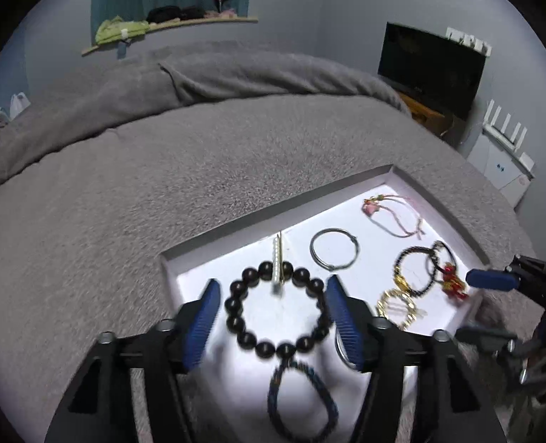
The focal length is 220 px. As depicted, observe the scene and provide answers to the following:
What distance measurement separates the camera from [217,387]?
12.0cm

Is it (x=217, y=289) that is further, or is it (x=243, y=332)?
(x=243, y=332)

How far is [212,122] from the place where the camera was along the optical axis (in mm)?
388

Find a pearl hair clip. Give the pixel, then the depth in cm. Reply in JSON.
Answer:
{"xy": [277, 266], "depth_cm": 17.9}

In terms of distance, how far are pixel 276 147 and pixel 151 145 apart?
223 mm

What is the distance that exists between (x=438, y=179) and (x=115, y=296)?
0.50 m

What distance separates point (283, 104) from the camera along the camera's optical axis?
47.1 centimetres

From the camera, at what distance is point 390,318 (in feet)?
0.51

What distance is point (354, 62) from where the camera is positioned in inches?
59.89

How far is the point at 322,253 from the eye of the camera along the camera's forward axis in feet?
0.66

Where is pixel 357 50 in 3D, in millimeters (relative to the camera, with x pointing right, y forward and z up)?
(755, 1417, 1557)

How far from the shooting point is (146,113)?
16.64 inches

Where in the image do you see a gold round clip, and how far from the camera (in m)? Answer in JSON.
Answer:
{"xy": [398, 308], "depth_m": 0.163}

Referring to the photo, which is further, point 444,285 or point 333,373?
point 444,285

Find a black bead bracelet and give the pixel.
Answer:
[278,305]

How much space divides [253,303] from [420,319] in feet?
0.51

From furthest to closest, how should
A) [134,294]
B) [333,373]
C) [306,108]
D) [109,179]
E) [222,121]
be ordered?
[306,108], [222,121], [109,179], [134,294], [333,373]

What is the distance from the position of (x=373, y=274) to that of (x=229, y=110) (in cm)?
43.0

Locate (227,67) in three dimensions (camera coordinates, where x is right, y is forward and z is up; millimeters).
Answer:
(-119, 458, 401)

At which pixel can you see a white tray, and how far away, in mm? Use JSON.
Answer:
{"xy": [448, 213], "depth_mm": 205}

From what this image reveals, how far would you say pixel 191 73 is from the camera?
1.415ft
